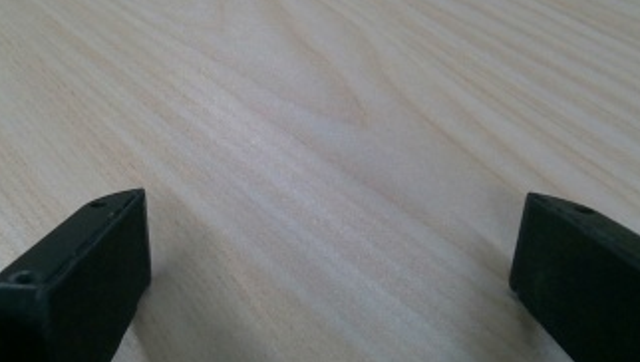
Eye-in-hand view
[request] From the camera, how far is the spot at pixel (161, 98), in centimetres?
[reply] 12.3
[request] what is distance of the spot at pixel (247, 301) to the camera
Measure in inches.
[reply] 3.8
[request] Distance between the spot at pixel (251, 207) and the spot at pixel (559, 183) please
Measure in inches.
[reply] 3.2
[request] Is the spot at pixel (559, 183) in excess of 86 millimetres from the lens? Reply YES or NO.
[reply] YES.
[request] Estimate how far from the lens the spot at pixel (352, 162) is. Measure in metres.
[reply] 0.117
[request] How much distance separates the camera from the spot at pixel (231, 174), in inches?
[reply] 4.4
